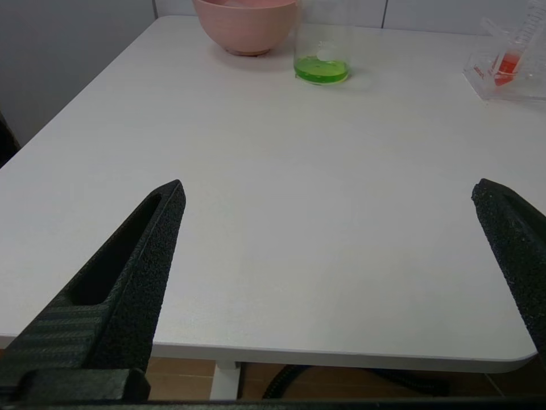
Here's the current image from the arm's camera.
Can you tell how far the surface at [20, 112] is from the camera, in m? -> 0.88 metres.
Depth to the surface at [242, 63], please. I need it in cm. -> 51 centimetres.
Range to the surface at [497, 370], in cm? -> 22 centimetres.
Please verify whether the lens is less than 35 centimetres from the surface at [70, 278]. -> Yep.
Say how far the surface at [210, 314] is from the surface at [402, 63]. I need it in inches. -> 18 inches.
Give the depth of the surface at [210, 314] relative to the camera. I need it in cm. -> 24 centimetres.
